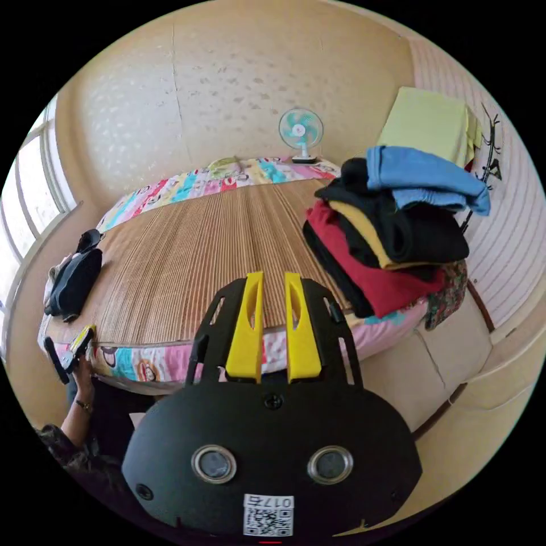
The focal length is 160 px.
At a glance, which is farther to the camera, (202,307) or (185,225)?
(185,225)

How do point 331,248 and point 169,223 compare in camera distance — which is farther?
point 169,223

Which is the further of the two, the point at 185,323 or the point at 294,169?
the point at 294,169

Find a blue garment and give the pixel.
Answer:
[424, 179]

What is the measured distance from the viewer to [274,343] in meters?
0.306

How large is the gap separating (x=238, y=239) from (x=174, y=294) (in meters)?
0.271

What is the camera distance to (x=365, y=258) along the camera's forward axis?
0.297m

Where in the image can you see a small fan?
(300, 133)

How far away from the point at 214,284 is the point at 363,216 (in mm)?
391

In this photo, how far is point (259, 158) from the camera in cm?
126.9

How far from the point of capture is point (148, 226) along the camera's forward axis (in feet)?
2.155

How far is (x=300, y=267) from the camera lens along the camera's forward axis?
428 mm

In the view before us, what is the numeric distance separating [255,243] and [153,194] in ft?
4.016

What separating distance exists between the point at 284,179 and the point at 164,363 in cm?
104.3

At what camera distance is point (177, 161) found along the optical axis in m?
1.136

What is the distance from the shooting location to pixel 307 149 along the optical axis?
1.078m

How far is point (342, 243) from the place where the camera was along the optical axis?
0.349m

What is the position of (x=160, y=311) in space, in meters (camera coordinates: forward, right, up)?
(0.356, -0.299, -0.087)

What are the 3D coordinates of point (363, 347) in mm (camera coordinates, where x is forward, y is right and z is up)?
(304, 203, -155)
